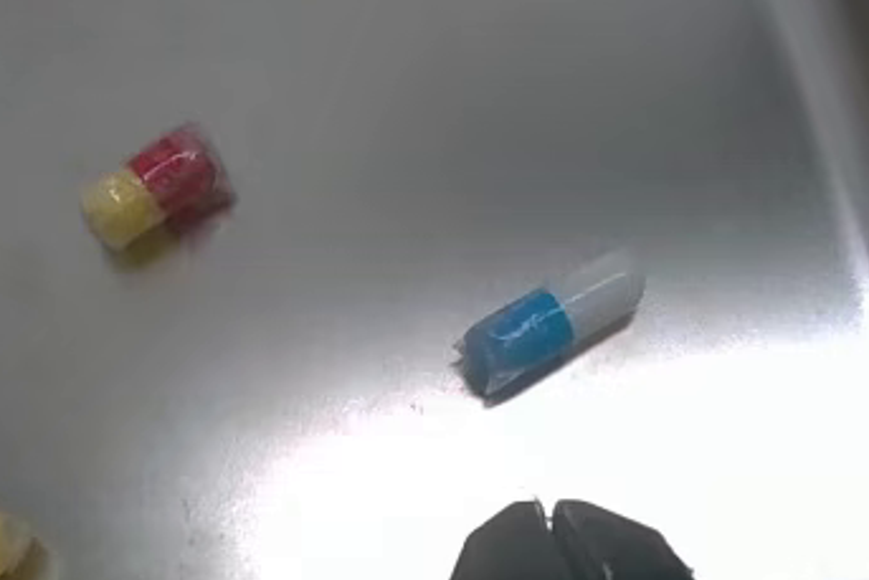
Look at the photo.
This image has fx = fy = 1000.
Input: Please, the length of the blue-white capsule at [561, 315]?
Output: Around 2.4 centimeters
